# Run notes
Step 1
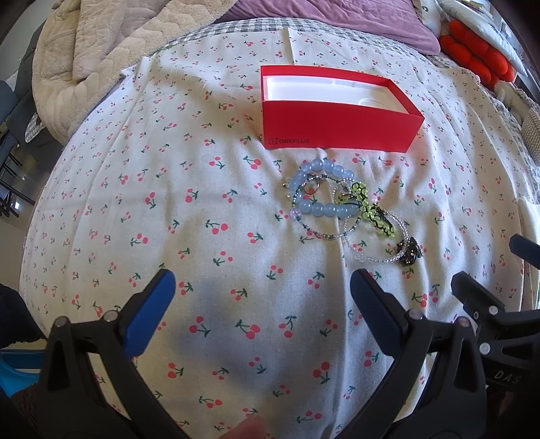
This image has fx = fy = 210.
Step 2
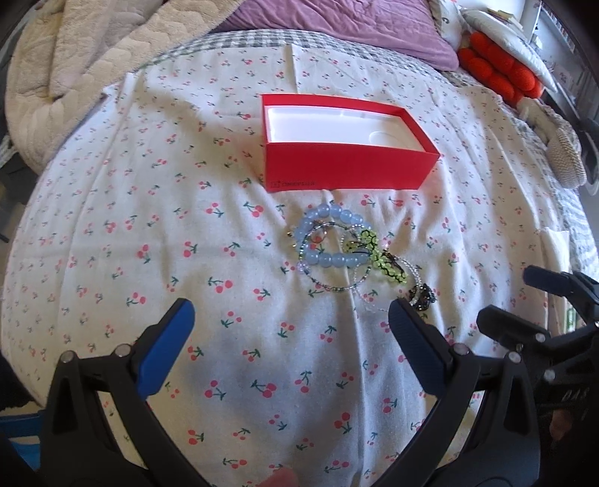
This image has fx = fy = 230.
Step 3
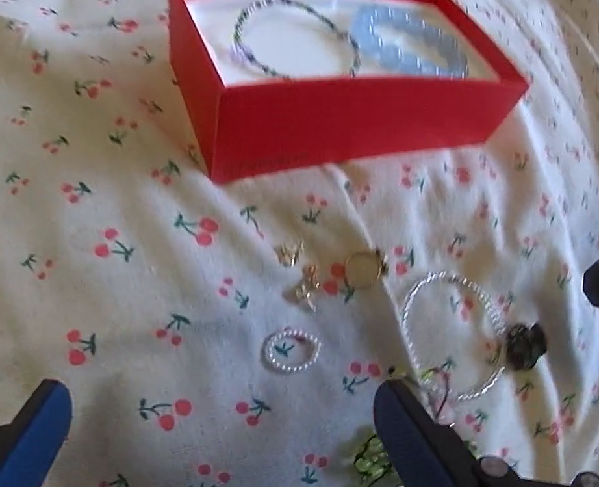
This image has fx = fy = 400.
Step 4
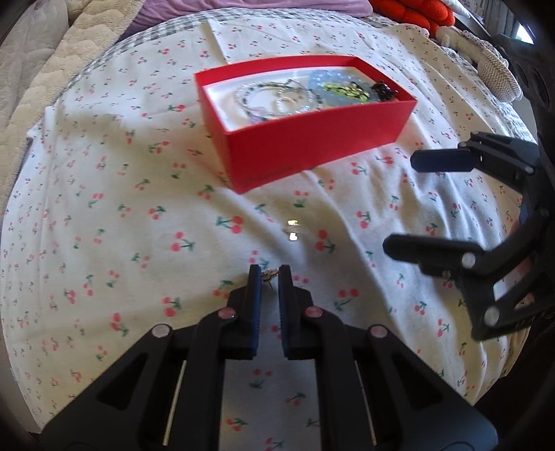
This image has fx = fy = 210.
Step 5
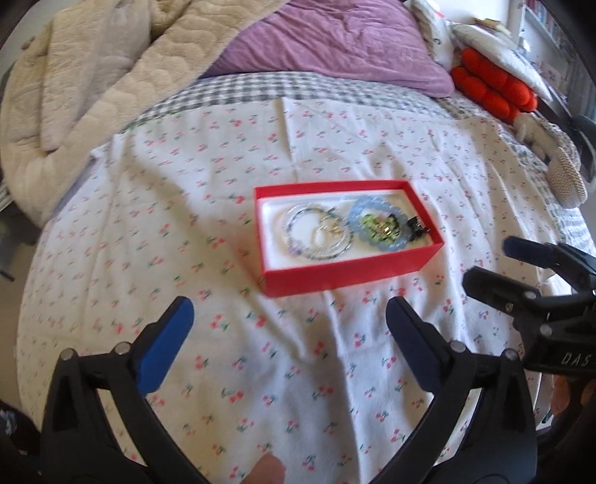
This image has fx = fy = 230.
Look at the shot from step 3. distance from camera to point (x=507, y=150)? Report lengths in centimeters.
23.1 centimeters
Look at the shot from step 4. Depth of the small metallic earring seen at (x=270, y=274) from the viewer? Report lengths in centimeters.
12.8 centimeters
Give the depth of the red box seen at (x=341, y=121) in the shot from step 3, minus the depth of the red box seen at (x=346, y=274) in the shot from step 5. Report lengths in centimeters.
-3.0 centimeters
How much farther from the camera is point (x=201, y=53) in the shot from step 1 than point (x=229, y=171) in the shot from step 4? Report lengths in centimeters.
17.3 centimeters
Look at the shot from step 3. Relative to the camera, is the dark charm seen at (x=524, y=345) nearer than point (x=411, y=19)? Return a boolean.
true
